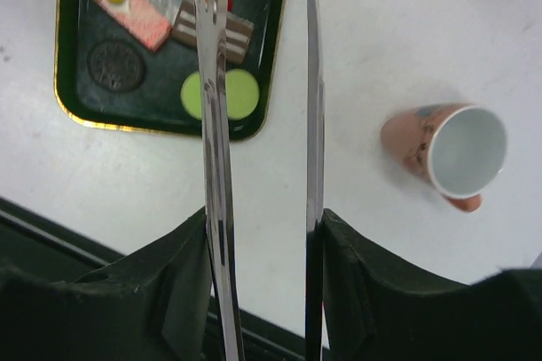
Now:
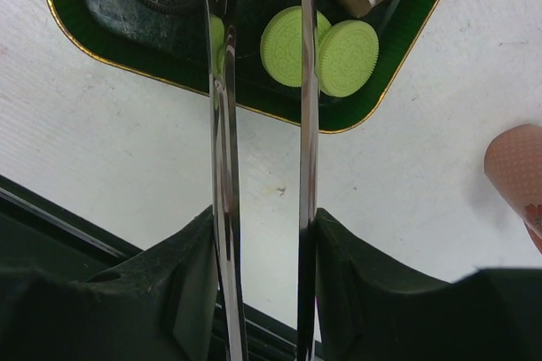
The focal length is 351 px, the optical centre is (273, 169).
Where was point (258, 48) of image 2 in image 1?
[180, 101]
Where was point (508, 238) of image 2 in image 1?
[449, 209]
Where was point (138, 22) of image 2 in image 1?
[108, 101]
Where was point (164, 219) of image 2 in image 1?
[151, 233]
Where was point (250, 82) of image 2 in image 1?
[184, 123]
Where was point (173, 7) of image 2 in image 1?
[123, 88]
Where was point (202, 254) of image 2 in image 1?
on the gripper
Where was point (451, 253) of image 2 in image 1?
[400, 232]
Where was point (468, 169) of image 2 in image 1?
[375, 155]
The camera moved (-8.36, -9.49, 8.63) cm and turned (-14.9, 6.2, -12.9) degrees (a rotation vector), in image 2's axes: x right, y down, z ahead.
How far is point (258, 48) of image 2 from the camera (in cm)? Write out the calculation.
Same point in image 1: (180, 101)
Lens distortion: small
Corrected for the turn = (180, 101) rotated by (14.9, -6.2, 12.9) degrees = (158, -32)
Parallax in x = 158 - 258 = -100 px
Pixels from centre = 158 - 273 = -115 px
Depth = (focal length × move right - pixels from centre × move ahead) / parallax = (351 × (-8.36) - (-115) × 8.63) / (-100) = (-2934.36 - (-992.45)) / (-100) = -1941.91 / (-100) = 19.4 cm
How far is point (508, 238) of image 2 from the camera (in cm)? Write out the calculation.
Same point in image 1: (449, 209)
Lens distortion: small
Corrected for the turn = (449, 209) rotated by (14.9, -6.2, 12.9) degrees = (400, 150)
Parallax in x = 400 - 508 = -108 px
Pixels from centre = 400 - 273 = 127 px
Depth = (focal length × move right - pixels from centre × move ahead) / parallax = (351 × (-8.36) - 127 × 8.63) / (-108) = (-2934.36 - 1096.01) / (-108) = -4030.37 / (-108) = 37.3 cm
